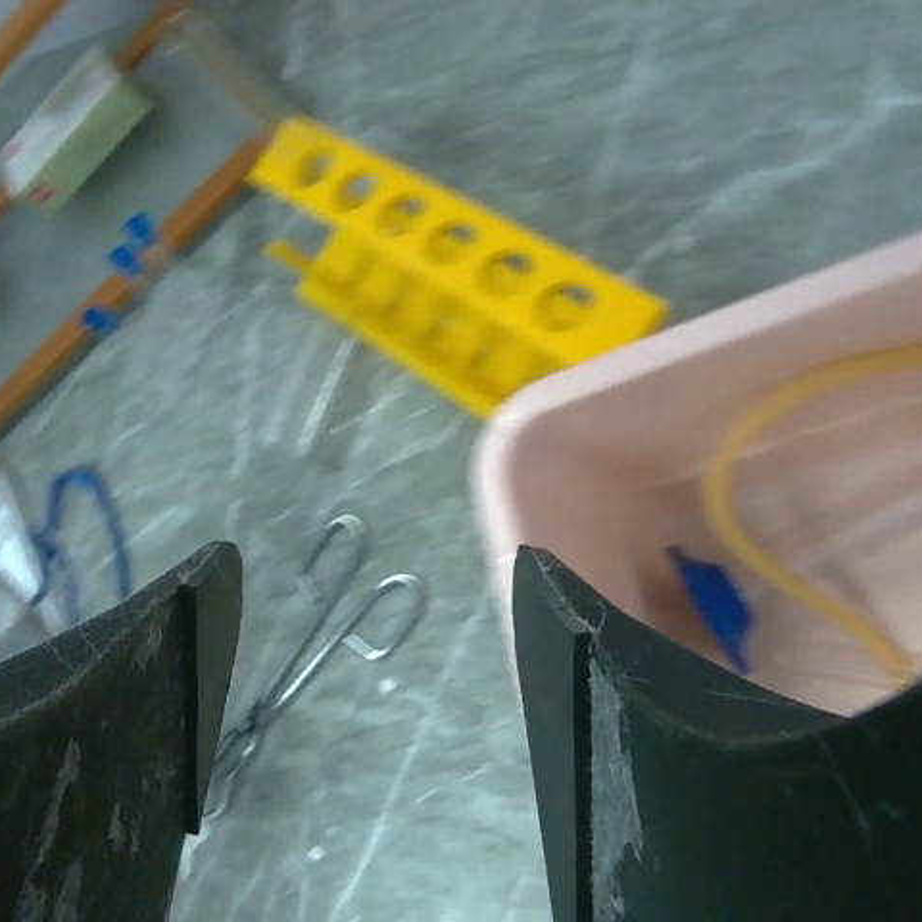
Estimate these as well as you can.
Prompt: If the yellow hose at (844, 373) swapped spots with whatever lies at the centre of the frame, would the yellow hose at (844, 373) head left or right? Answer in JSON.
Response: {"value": "left"}

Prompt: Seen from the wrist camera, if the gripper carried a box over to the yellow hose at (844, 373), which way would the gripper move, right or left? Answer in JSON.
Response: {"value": "right"}

